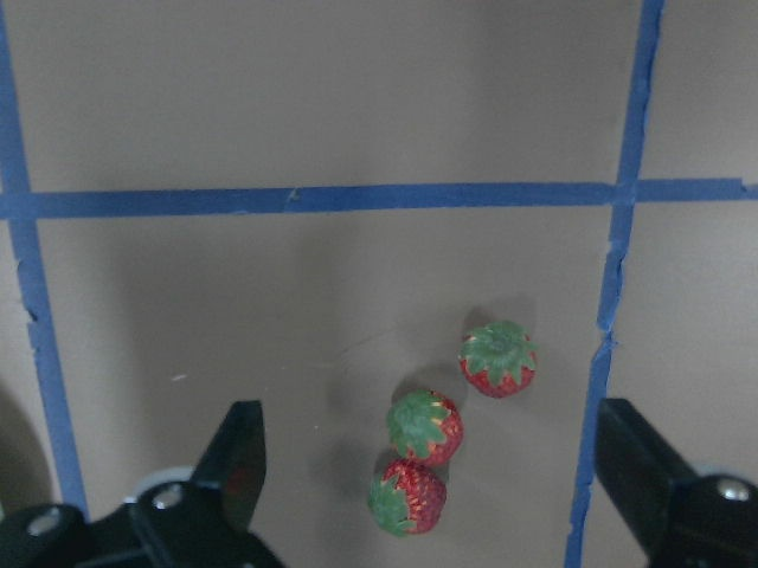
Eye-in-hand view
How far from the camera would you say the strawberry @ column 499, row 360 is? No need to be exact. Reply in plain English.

Around 219 mm.

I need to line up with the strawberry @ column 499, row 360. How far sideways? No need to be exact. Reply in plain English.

Approximately 31 mm to the right.

